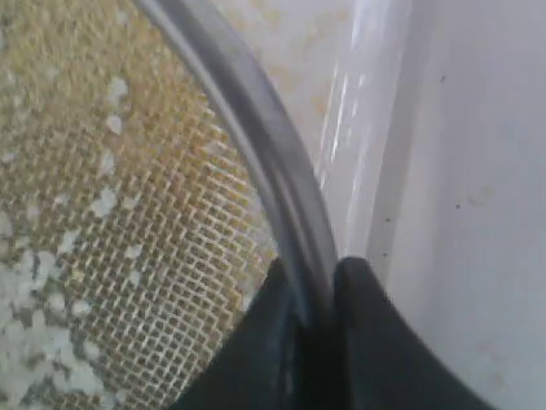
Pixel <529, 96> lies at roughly 173 mm from the camera.
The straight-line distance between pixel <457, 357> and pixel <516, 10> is 100 mm.
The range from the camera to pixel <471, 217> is 180 mm.
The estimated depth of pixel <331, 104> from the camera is 185 mm.
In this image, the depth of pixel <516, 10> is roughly 171 mm.
